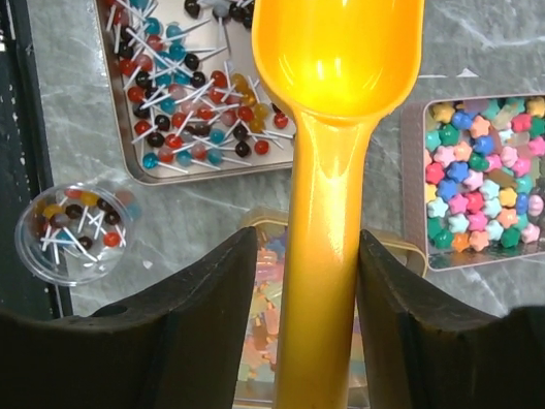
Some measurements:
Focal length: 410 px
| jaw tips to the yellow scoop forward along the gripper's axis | 2.6 inches |
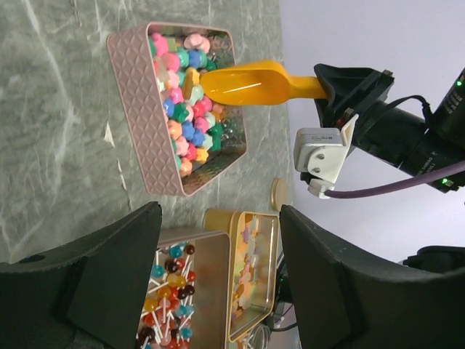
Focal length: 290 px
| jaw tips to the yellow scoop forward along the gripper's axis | 9.8 inches |
